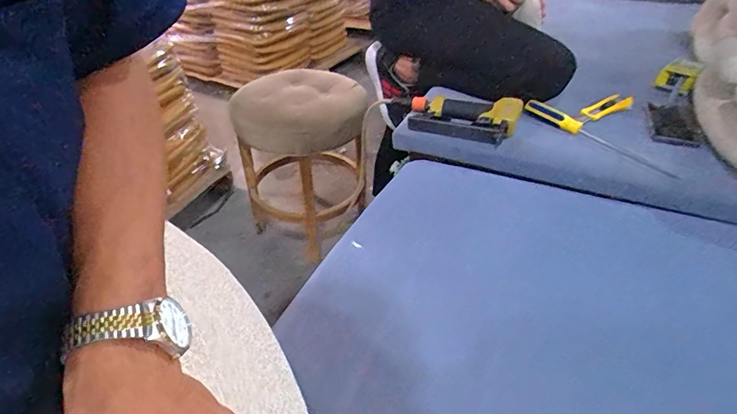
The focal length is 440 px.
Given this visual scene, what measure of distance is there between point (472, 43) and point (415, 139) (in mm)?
416

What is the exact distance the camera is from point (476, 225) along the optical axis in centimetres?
83.2

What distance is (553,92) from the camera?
93.7 cm

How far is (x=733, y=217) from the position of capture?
0.631 meters

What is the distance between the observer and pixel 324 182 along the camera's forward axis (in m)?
2.292

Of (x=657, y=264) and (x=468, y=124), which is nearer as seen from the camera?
(x=657, y=264)

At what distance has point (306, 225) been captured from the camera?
179.9cm

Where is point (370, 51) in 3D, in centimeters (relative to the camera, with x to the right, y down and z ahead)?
(0.5, -42.3, 119.5)

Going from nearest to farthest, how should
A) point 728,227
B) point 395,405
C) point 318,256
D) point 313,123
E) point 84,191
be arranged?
point 84,191
point 395,405
point 728,227
point 313,123
point 318,256

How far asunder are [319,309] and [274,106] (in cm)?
107.1

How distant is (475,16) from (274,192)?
1.322m

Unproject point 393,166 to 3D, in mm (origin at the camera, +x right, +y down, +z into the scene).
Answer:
(70, -111, 1195)

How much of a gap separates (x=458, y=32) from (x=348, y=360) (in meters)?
0.928

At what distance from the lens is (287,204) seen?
2.101 metres

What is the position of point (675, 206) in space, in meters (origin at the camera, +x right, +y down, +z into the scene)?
(0.475, -0.002, 0.677)

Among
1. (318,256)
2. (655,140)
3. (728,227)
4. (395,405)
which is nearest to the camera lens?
(395,405)

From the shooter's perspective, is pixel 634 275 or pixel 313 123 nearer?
pixel 634 275

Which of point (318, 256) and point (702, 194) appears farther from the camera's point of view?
point (318, 256)

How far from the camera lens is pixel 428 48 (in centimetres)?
123.9

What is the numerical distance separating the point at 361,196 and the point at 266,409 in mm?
1460

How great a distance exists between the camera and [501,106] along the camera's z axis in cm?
83.4

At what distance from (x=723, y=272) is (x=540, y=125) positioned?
14.78 inches

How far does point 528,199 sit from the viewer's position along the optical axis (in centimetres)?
78.7
